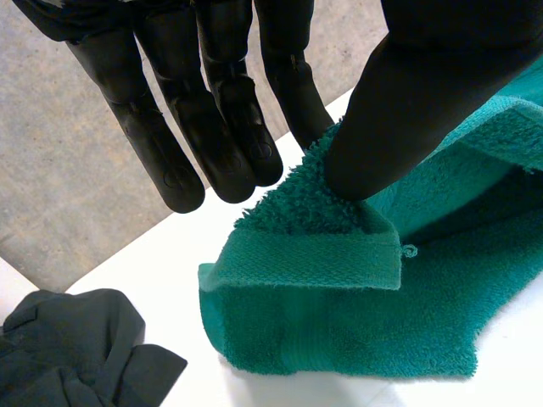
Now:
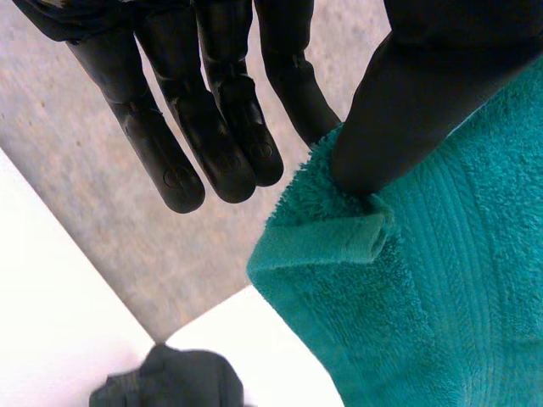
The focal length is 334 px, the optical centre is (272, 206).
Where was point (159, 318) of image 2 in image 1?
[51, 265]
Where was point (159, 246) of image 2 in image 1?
[36, 170]
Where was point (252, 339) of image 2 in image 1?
[163, 270]
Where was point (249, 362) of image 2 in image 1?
[157, 295]
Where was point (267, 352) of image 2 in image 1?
[180, 280]
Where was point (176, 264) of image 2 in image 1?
[65, 193]
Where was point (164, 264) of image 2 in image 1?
[47, 195]
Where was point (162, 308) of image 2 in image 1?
[53, 252]
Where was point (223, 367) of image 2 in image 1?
[116, 302]
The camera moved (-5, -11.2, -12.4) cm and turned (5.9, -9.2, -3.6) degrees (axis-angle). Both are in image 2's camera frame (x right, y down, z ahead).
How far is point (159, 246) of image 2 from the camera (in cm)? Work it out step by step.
In image 1: (36, 170)
Lens distortion: small
Corrected for the turn = (36, 170) rotated by (-5.9, 9.2, 3.6) degrees = (111, 195)
Disparity in y = 195 − 246 = -51 px
Pixels from centre = 195 − 206 = -11 px
Depth = (focal length × move down − pixels from centre × move ahead) ÷ disparity = (334 × (-11.2) − (-11) × (-12.4)) ÷ (-51) = (-3740.8 − 136.4) ÷ (-51) = -3877.2 ÷ (-51) = 76.0 cm
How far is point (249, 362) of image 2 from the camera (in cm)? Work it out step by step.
In image 1: (157, 295)
Lens distortion: small
Corrected for the turn = (157, 295) rotated by (-5.9, 9.2, 3.6) degrees = (205, 323)
Disparity in x = 205 − 249 = -44 px
Pixels from centre = 205 − 272 = -67 px
Depth = (focal length × move right − pixels from centre × move ahead) ÷ disparity = (334 × (-5) − (-67) × (-12.4)) ÷ (-44) = (-1670 − 830.8) ÷ (-44) = -2500.8 ÷ (-44) = 56.8 cm
